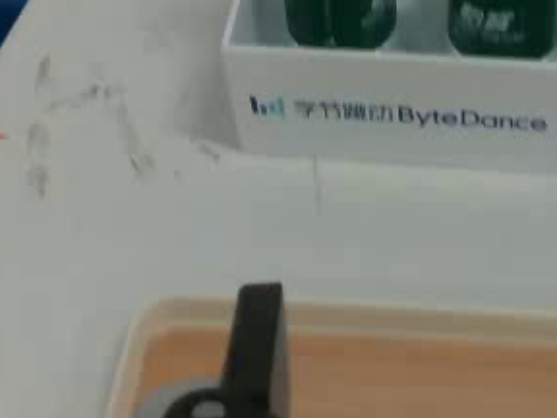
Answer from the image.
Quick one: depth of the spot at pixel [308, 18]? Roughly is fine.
60 cm
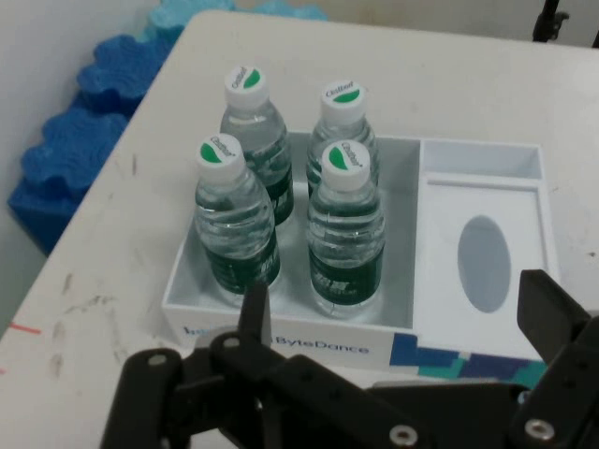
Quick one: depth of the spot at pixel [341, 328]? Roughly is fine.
42 cm
